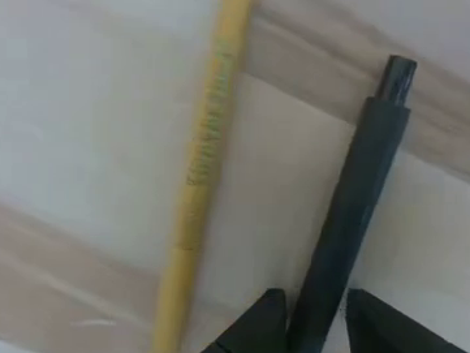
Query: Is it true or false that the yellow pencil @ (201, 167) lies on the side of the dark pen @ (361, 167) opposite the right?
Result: True.
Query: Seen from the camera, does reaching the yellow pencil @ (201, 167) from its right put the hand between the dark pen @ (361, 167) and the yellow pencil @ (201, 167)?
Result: Yes.
